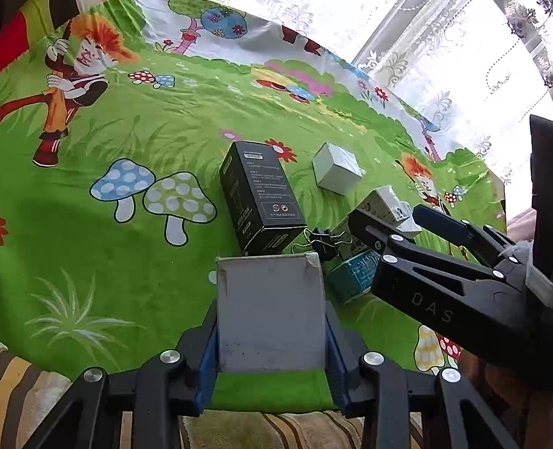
Q: how far is it the spot at column 312, row 325 to the spot at column 323, row 231
[1] 14 centimetres
[2] 30 centimetres
[3] 65 centimetres
[4] 6 centimetres
A: [1] 14 centimetres
Q: i need the depth for the grey-white box at column 271, row 314
[1] 5 centimetres
[2] 9 centimetres
A: [2] 9 centimetres
Q: Tell me how far it is between the spot at column 257, row 70 and the grey-white box at column 271, row 314.
[1] 69 centimetres
[2] 108 centimetres
[3] 28 centimetres
[4] 44 centimetres
A: [4] 44 centimetres
Q: How far from the spot at column 189, row 370 is the spot at column 141, row 183?
[1] 17 centimetres
[2] 10 centimetres
A: [1] 17 centimetres
Q: Does the spot at column 257, row 70 appear deeper in the image than the spot at column 189, row 370?
[1] No
[2] Yes
A: [2] Yes
Q: Quick one: depth of the spot at column 199, row 35?
[1] 74 centimetres
[2] 21 centimetres
[3] 40 centimetres
A: [3] 40 centimetres
